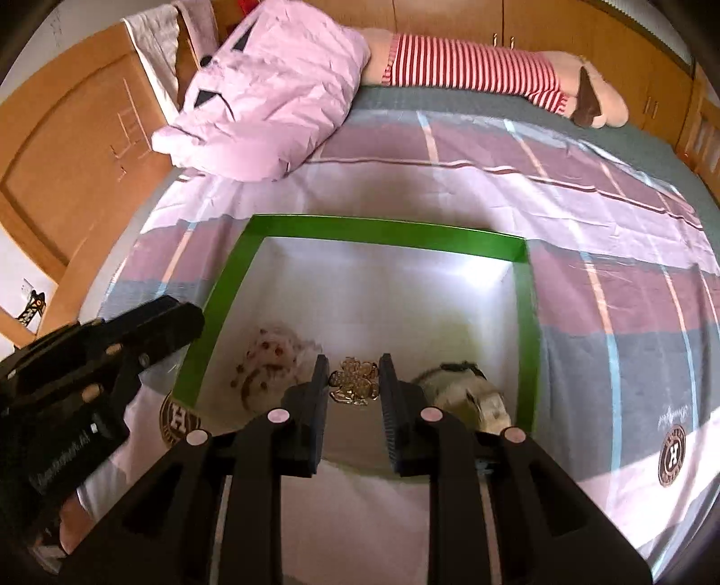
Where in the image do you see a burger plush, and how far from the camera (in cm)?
This image doesn't seem to have a burger plush in it.

If I'm looking through this camera, how far away is the spot at pixel (417, 173)? No need to be exact. Answer in a sentence.
The range from the camera to the spot at pixel (417, 173) is 39 centimetres.

distance camera the green-rimmed cardboard box at pixel (387, 233)
No need to be exact. Answer in a sentence.
The camera's distance to the green-rimmed cardboard box at pixel (387, 233) comes out to 26 centimetres.

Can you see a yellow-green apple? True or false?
false

Along the viewing direction, how far away is the spot at pixel (409, 118)? No need to be exact. Answer in a sentence.
The z-distance from the camera to the spot at pixel (409, 118) is 50 centimetres.

